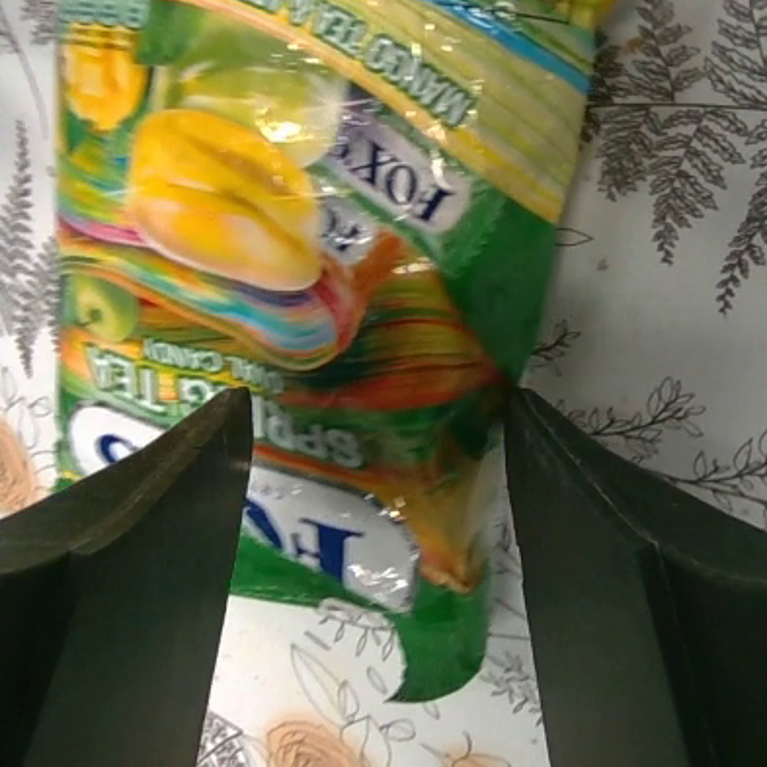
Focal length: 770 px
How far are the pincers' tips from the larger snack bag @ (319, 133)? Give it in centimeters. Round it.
5 cm
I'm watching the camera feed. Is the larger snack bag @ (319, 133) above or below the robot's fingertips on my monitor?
above
